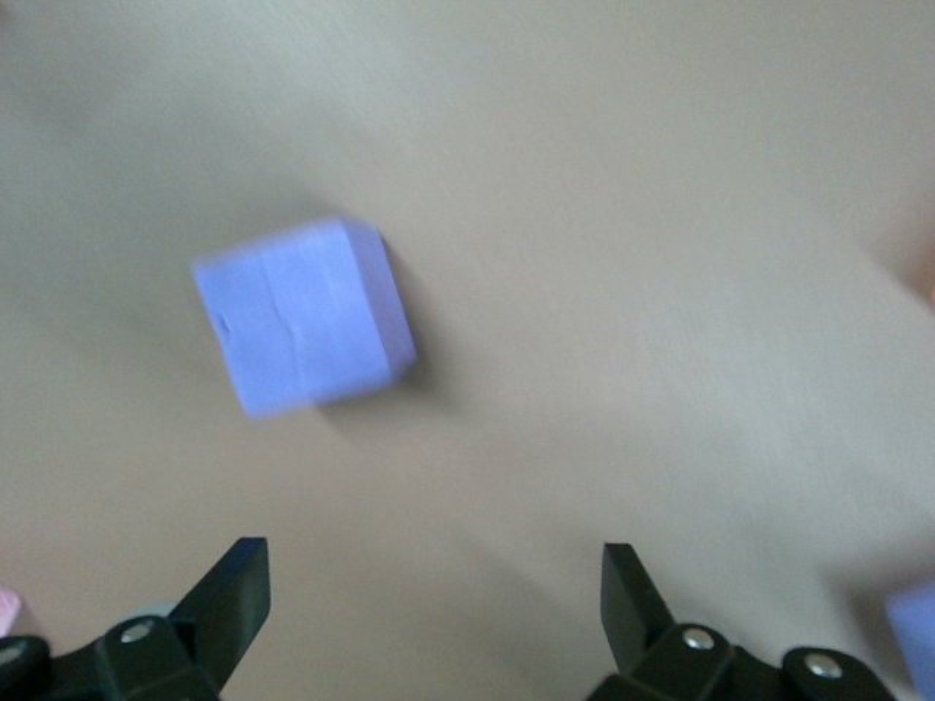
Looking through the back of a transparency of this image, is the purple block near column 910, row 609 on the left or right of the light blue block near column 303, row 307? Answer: left
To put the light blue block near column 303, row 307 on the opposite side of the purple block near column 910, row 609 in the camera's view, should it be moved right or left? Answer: right
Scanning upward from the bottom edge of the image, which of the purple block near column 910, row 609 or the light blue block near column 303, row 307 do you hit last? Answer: the light blue block
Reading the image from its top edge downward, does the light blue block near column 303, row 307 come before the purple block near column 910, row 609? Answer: yes
